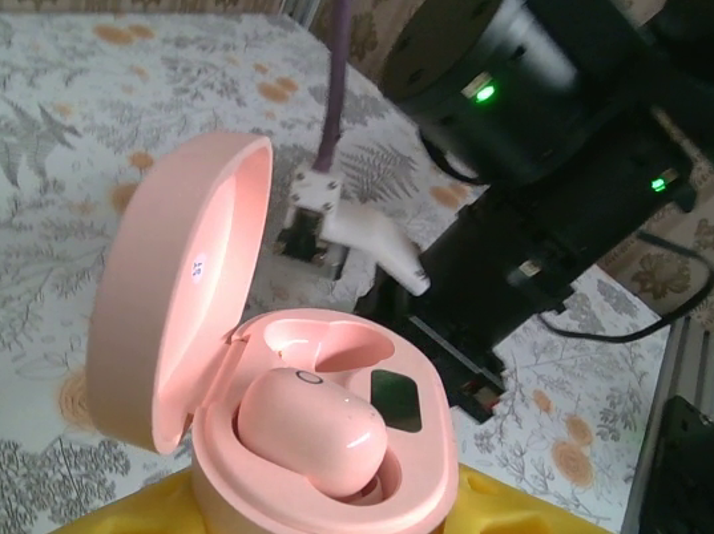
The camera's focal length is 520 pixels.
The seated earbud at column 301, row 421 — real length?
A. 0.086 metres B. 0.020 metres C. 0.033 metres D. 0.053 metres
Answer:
B. 0.020 metres
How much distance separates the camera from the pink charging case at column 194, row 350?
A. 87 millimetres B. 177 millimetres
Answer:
A. 87 millimetres
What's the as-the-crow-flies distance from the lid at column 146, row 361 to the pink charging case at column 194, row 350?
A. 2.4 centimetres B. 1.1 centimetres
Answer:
A. 2.4 centimetres
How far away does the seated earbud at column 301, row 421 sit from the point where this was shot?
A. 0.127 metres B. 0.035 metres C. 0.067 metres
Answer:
C. 0.067 metres
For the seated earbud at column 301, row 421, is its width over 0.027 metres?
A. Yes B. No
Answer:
B. No
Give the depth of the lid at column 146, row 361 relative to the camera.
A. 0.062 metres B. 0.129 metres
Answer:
A. 0.062 metres
